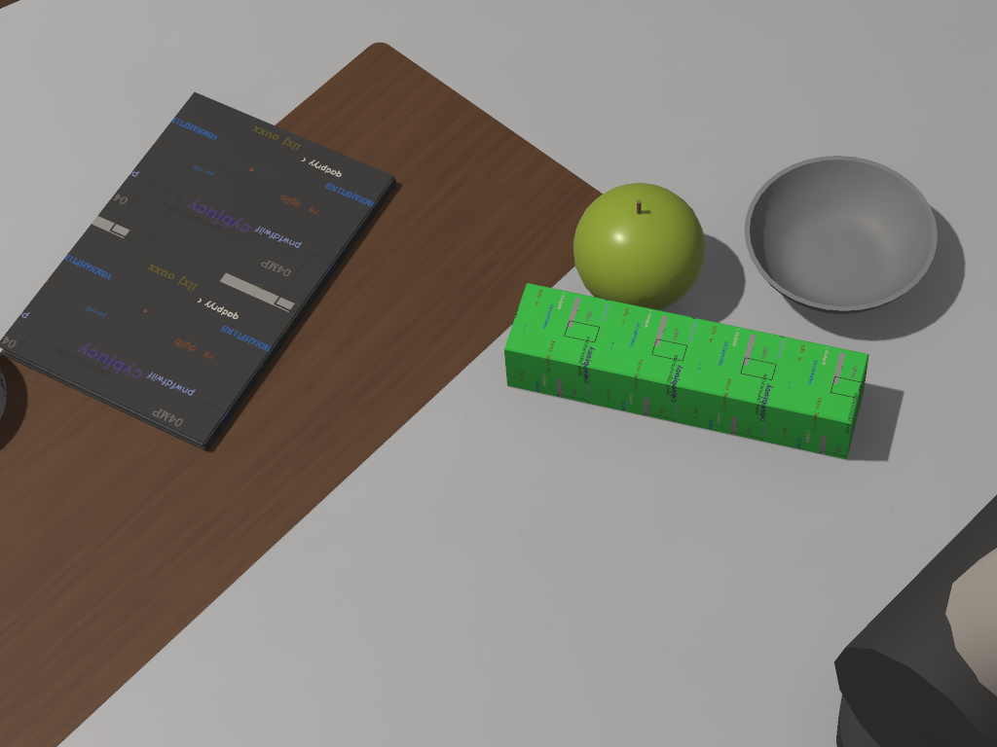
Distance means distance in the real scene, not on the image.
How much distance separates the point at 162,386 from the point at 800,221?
0.386 meters

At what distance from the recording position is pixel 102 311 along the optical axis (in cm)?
142.7

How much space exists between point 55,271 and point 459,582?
0.319 meters

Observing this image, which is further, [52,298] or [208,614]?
[52,298]

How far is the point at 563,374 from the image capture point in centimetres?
136.9

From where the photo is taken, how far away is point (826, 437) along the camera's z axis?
1.345 m

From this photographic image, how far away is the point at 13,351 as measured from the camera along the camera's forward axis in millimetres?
1415

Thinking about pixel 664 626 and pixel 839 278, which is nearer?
pixel 664 626

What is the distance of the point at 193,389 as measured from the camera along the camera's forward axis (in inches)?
54.91

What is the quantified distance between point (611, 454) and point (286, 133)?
0.299 meters

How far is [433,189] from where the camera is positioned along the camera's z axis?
1.475 metres

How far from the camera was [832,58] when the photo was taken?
4.968ft

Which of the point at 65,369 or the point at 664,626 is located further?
the point at 65,369

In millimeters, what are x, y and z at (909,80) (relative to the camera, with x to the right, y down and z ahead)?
(253, -181, 1502)

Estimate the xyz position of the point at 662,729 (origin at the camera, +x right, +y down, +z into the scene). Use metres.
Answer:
(0.086, 0.187, 1.277)

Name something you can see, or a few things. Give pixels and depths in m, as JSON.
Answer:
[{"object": "bowl", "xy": [840, 233], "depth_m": 1.437}]

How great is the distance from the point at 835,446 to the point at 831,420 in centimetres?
2.7

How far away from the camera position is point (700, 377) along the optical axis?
4.417 feet
